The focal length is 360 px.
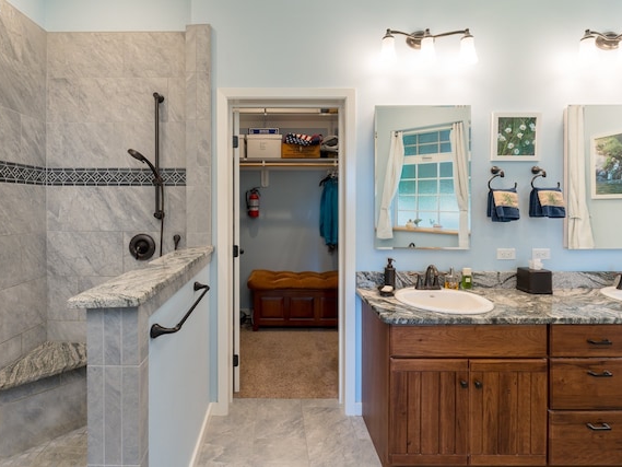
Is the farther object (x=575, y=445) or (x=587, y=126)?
(x=587, y=126)

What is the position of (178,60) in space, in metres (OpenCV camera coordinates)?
(-0.91, -1.19, 2.44)

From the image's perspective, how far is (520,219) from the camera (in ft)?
7.74

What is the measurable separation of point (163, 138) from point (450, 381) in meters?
2.27

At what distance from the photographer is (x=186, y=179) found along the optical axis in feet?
7.66

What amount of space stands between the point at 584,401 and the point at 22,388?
9.51ft

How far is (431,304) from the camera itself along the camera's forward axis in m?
2.12

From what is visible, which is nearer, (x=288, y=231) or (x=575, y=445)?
(x=575, y=445)

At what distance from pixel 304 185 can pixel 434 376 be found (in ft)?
10.2

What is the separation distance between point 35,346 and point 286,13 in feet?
8.92

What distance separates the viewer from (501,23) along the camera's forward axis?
2.32m

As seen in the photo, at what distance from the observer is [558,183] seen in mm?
2350

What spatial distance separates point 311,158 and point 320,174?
2.44 ft

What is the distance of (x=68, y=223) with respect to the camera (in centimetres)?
243

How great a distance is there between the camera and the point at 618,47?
2.29 metres

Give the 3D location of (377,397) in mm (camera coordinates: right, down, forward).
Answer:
(360, 891, 1959)

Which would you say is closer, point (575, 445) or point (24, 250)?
point (575, 445)

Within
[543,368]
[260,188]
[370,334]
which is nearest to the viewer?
[543,368]

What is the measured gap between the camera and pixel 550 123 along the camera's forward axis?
234 centimetres

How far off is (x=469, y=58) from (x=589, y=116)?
872 millimetres

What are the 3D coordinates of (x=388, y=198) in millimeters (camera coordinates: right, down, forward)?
(493, -224, 2309)

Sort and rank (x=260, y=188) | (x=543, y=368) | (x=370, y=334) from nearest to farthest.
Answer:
1. (x=543, y=368)
2. (x=370, y=334)
3. (x=260, y=188)

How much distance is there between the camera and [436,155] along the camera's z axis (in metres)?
2.31
